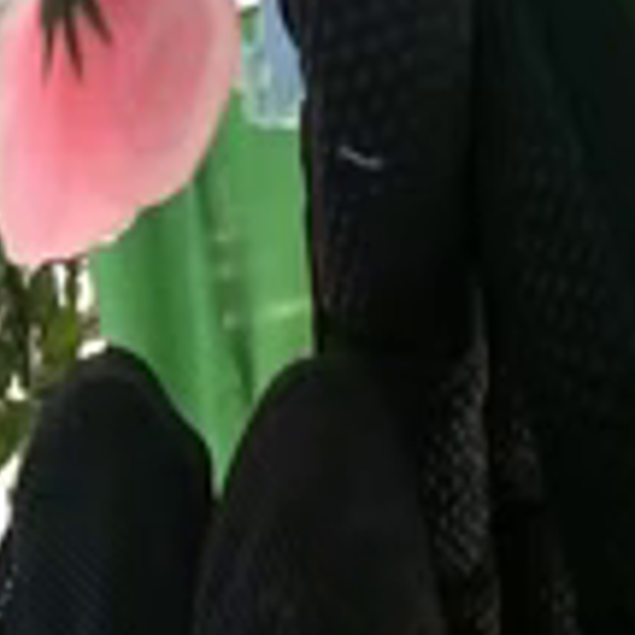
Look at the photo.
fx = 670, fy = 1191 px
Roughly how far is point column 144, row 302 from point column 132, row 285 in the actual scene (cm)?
3.1 cm
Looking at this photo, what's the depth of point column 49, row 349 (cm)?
287.2 cm
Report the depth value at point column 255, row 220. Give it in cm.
133.1 cm
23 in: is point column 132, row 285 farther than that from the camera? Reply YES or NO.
YES
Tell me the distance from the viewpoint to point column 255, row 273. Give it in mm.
1347 mm
